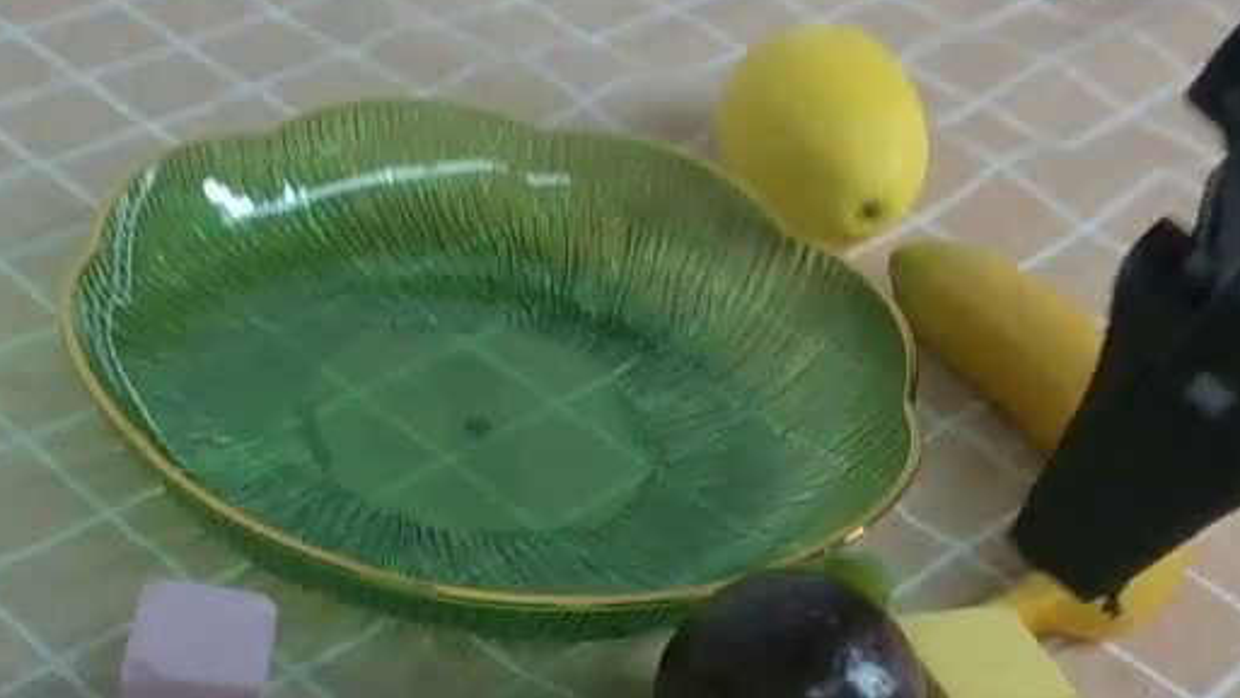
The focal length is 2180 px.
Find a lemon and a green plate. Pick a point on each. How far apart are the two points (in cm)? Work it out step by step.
Lemon: at (823, 131), depth ≈ 70.1 cm
Green plate: at (477, 358), depth ≈ 65.8 cm
Gap across the image ≈ 13.8 cm
Depth gap = 70.1 - 65.8 = 4.3 cm
Distance = √(gap across the image² + depth gap²) = √(13.8² + 4.3²) = 14.5 cm
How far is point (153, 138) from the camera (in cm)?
74.3
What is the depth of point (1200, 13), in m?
0.932
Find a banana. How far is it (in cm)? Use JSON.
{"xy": [999, 332], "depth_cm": 65.4}
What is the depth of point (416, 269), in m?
0.685
